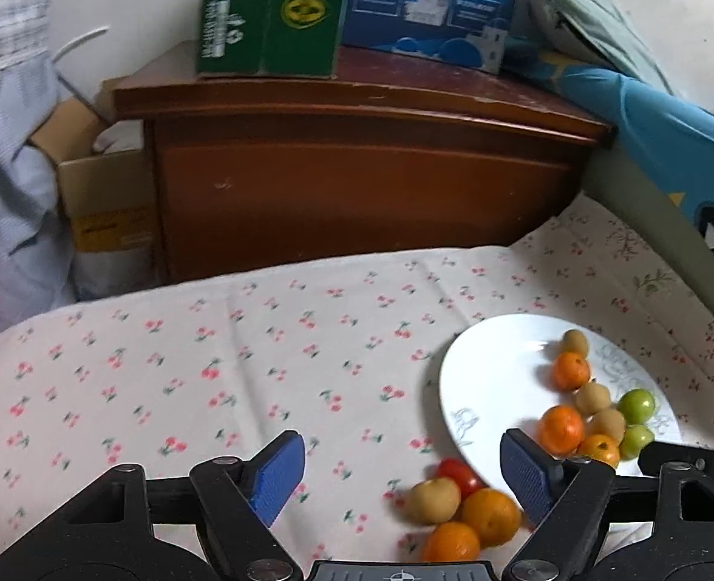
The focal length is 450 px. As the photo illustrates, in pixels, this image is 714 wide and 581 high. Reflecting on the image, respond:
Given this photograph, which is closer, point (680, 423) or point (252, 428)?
point (252, 428)

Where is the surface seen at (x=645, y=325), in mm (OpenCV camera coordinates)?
(274, 29, 368)

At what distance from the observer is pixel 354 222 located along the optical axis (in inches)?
17.64

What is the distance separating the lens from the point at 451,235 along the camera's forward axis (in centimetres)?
48.2

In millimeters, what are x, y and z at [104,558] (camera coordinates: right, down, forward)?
(-43, 42, 56)

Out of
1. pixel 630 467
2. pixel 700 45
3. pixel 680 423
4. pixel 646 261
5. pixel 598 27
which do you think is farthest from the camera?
pixel 700 45

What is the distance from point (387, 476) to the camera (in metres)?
0.258

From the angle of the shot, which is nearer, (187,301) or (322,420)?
(322,420)

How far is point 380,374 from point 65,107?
24.26 inches

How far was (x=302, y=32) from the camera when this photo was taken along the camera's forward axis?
0.314m

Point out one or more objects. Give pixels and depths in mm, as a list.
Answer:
- longan (434,500): 223 mm
- cardboard box (98,201): 485 mm
- brown wooden cabinet (354,177): 415 mm
- red tomato (458,473): 245 mm
- white plate (487,377): 323 mm

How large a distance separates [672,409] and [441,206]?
302 mm

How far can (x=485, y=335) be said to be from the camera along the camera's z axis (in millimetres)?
351

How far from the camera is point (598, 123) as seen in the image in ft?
1.341

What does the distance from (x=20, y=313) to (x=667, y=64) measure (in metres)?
1.272

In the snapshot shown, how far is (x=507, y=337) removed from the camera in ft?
1.171

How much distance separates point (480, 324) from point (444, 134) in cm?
18.2

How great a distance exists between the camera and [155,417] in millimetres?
268
